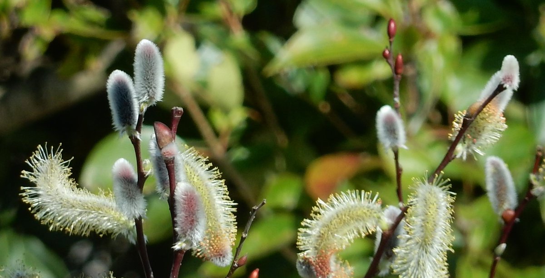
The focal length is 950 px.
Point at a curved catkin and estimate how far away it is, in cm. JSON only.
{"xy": [211, 209], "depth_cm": 28.1}
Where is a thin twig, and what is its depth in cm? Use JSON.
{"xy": [463, 131], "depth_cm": 28.8}
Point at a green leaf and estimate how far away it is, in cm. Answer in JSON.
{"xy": [326, 48], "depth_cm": 51.4}
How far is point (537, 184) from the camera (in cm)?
31.0
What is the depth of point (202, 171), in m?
0.286
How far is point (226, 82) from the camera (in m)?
0.544
